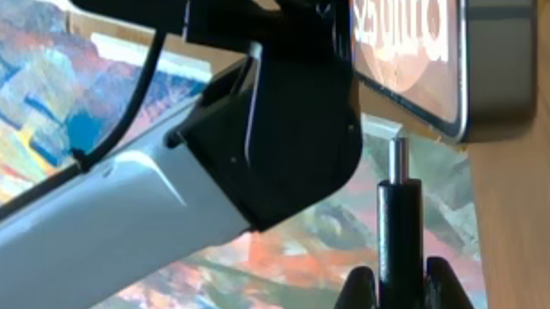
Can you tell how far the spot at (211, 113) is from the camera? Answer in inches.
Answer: Around 9.3in
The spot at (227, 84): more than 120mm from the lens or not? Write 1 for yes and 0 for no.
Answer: 1
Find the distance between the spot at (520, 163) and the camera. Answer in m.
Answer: Around 0.642m
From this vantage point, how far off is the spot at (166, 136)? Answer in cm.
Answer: Around 24.3cm
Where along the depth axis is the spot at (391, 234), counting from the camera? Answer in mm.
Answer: Around 90mm
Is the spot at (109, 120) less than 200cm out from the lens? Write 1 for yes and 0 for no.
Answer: 1
